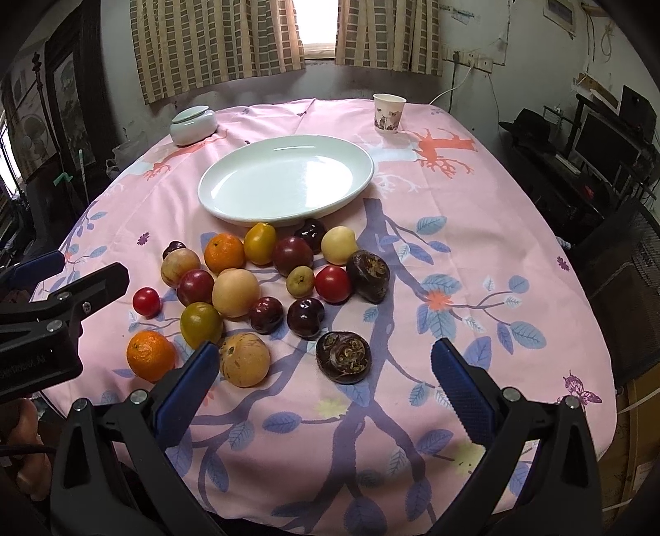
### Estimate how far from the lens point column 364, row 426 is.
Options: 54.4 cm | 14.6 cm | 28.2 cm
14.6 cm

### Taking point column 307, row 393 as the reference, how far behind it is point column 239, row 268 in depth?
Options: 4.9 cm | 13.0 cm | 7.9 cm | 21.3 cm
7.9 cm

### In terms of distance to the camera, which is greater: point column 317, row 360 or point column 502, row 285?
Options: point column 317, row 360 | point column 502, row 285
point column 502, row 285

### Please tell me the depth of point column 144, row 329 as seen from the camera.
Options: 21.4 cm | 52.3 cm | 33.5 cm | 81.7 cm
21.4 cm

### Point column 364, row 426 and point column 317, row 360: distance?
Options: 6.3 cm | 13.4 cm
6.3 cm

### What's the depth to point column 393, row 396?
Options: 12.2 cm | 6.2 cm | 8.7 cm | 17.1 cm
17.1 cm

### Now find how far point column 144, row 329 is from point column 307, row 393.
Options: 18.6 cm | 9.8 cm | 5.1 cm | 35.3 cm
18.6 cm

